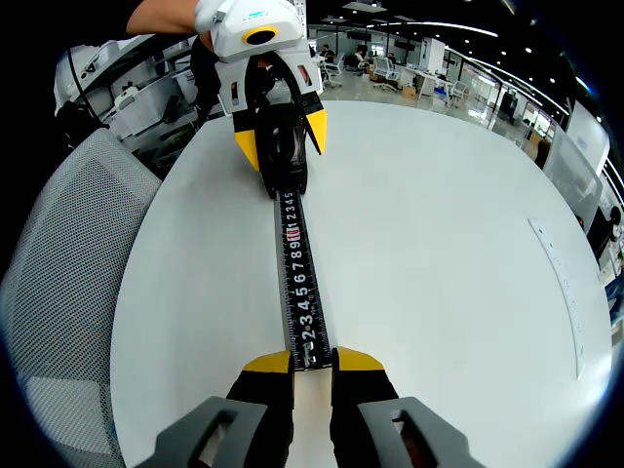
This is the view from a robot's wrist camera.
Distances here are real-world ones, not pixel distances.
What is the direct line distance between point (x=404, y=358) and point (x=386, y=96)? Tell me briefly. Approximately 4.111 meters.
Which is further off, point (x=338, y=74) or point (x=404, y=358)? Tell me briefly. Point (x=338, y=74) is further.
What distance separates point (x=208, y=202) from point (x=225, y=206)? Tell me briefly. 0.028 meters or so.
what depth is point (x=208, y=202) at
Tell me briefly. Looks like 0.212 meters.
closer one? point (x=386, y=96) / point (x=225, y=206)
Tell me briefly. Point (x=225, y=206) is closest.
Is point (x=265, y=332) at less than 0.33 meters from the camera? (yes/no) yes
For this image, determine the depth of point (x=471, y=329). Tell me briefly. I'd estimate 0.122 meters.
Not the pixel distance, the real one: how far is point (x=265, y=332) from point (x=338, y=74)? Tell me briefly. ~4.882 meters
